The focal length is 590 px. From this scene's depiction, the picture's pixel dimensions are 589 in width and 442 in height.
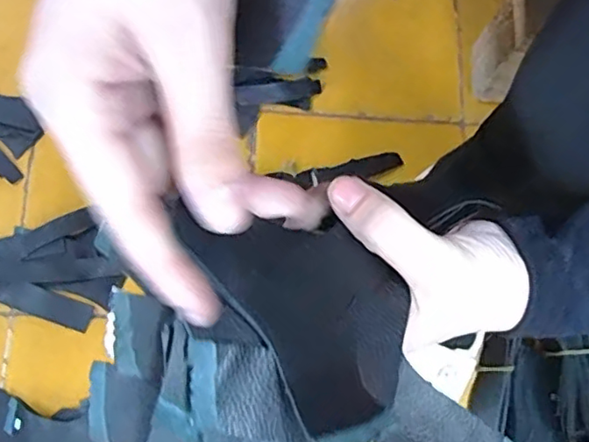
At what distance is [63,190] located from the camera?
0.507 m

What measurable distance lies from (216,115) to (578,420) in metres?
0.441

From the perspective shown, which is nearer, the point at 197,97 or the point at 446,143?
the point at 197,97

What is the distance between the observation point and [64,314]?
48.6cm

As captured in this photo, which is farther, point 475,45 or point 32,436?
point 475,45

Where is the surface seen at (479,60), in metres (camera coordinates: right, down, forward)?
(0.171, -0.149, 0.573)

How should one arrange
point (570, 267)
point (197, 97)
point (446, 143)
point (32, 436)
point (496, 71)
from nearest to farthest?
point (197, 97) < point (570, 267) < point (32, 436) < point (496, 71) < point (446, 143)

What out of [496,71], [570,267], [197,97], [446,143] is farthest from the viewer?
[446,143]

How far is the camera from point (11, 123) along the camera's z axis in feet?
1.700

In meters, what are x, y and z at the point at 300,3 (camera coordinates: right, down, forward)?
(0.001, -0.066, 0.181)

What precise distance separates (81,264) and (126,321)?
0.316 meters

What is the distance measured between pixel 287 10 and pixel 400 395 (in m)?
0.144

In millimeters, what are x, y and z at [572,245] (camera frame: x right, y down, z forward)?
(117, 10, 263)

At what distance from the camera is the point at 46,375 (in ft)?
1.548

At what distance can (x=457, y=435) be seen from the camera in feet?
0.741

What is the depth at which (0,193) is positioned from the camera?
503 millimetres

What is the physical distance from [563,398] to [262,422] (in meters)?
0.381

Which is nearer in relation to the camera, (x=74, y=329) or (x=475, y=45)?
(x=74, y=329)

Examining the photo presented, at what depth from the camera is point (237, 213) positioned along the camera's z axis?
0.561ft

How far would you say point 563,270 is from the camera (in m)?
0.258

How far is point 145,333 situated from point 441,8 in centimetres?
53.1

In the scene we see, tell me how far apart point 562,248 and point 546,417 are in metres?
0.282

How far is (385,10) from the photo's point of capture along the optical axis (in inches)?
24.21
